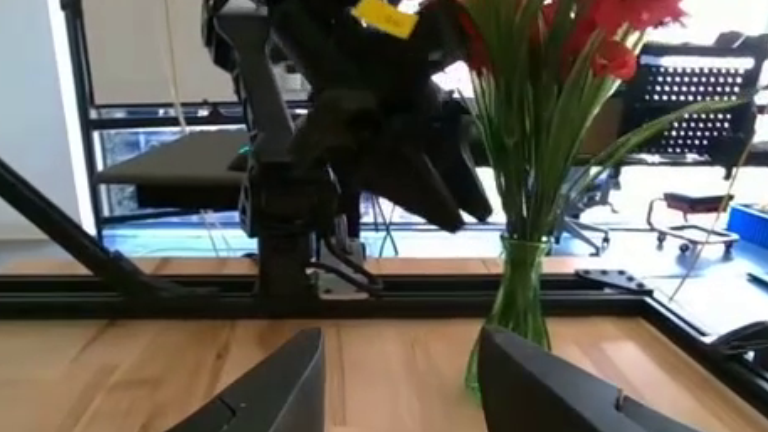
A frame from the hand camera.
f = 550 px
(1) The green vase — how far ahead of the fingertips along the approach axis (mm)? Just the number.
Solution: 204
(2) Sideways, where's the green vase compared to the fingertips (mm)?
Solution: 86 to the right
